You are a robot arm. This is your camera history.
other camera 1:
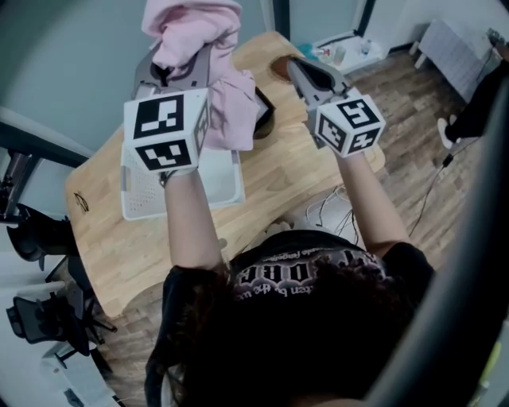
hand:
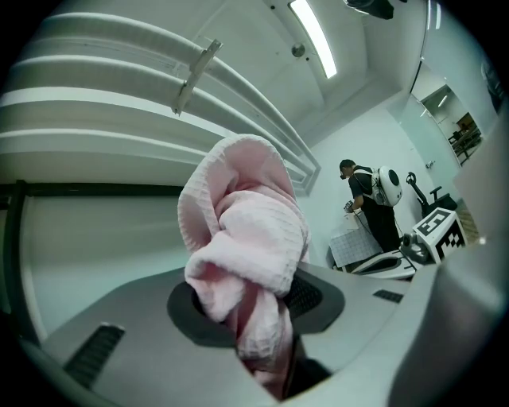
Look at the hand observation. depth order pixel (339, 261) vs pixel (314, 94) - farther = pixel (314, 94)
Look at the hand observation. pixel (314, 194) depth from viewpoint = 237 centimetres
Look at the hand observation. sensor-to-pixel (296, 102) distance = 200 centimetres
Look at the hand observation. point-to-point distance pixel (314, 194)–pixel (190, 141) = 238 centimetres
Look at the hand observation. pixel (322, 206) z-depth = 220 centimetres
